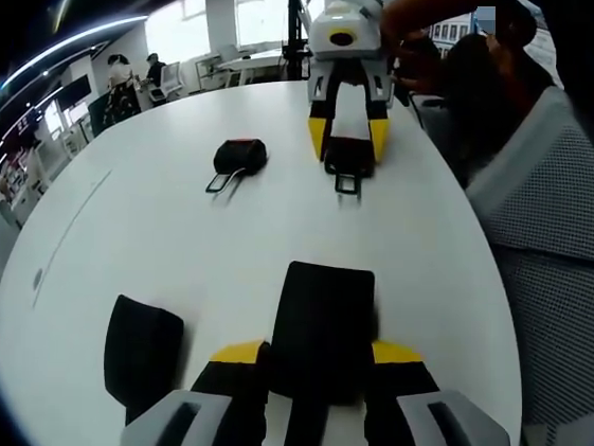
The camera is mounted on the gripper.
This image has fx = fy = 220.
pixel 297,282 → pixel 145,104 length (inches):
150.3
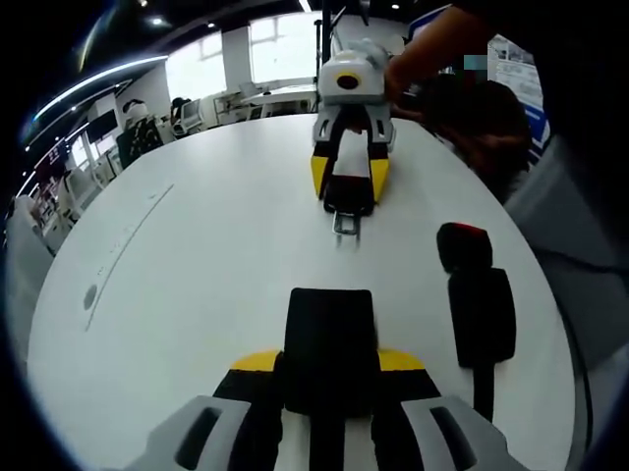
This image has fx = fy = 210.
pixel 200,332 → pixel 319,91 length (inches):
10.8
